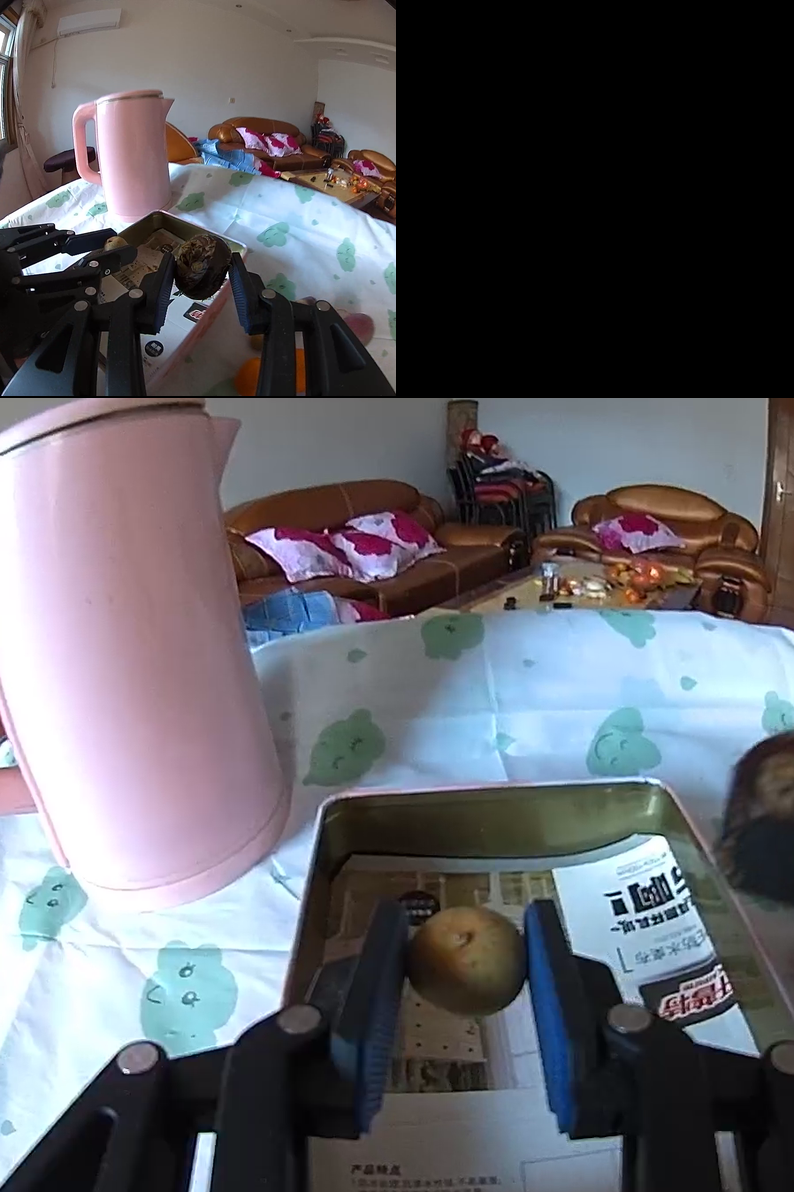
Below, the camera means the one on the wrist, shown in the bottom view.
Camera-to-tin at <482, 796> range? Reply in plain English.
Close to 9.0 inches.

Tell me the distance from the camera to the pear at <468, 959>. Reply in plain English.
About 4.2 inches from the camera.

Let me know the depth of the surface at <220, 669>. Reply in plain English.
Somewhere near 9.4 inches.

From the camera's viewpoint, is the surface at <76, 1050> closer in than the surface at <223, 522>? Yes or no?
Yes

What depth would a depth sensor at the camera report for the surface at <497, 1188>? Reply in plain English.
I'd estimate 5.1 inches.

